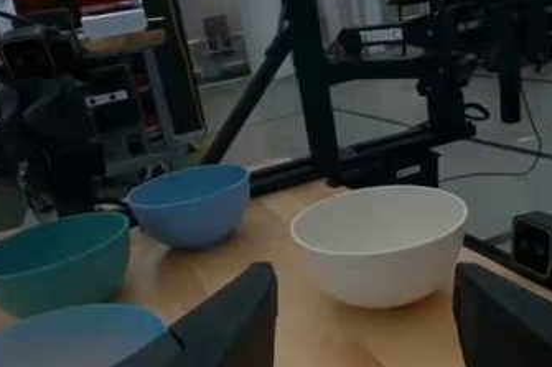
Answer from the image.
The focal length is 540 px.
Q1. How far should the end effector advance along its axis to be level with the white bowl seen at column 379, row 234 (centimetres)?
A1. 39.3

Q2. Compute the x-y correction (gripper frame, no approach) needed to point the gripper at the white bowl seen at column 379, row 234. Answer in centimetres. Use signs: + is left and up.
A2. [-4.5, -16.3]

